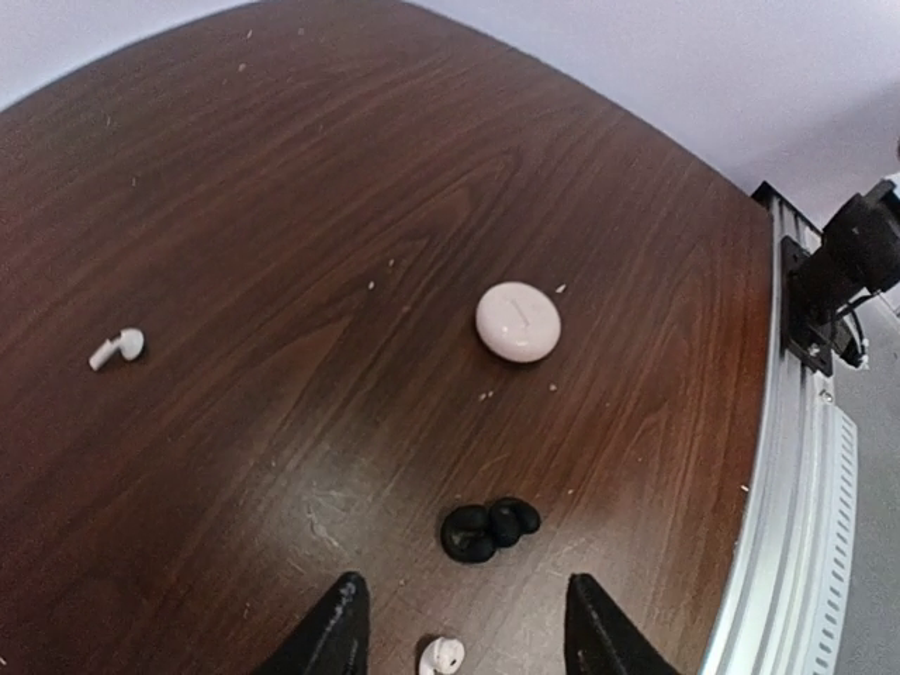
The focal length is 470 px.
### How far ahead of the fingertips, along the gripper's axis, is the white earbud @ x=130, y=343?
119 millimetres.

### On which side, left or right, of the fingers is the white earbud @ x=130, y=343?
Left.

